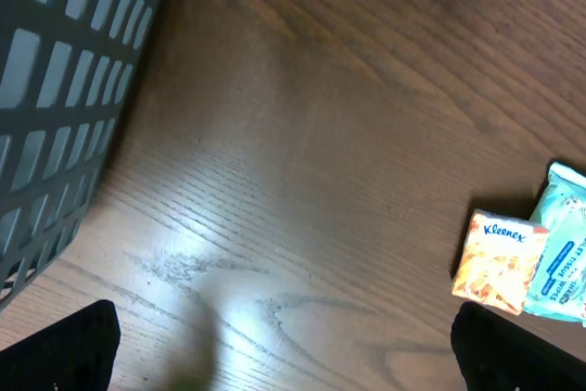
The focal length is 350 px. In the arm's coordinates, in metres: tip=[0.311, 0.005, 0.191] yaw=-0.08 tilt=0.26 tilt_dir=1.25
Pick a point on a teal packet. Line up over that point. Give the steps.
Teal packet: pixel (581, 211)
Where the gripper would land: (267, 188)
Error right in the image ≈ 0.249 m
Error up in the image ≈ -0.012 m
Image right, in the arm's axes = (cos(yaw), sin(yaw)) = (cos(-0.08), sin(-0.08)) = (0.997, -0.080)
Image up, in the arm's axes = (-sin(yaw), cos(yaw)) = (0.080, 0.997)
Move = error right * image right + error up * image up = 0.249 * (0.997, -0.080) + (-0.012) * (0.080, 0.997) = (0.247, -0.032) m
Target = tip + move = (0.311, 0.005) + (0.247, -0.032) = (0.558, -0.027) m
Distance to move = sqrt(0.247^2 + (-0.032)^2) = 0.249 m
Lined up to begin with (within 0.02 m)? 0.249 >= 0.02, so no
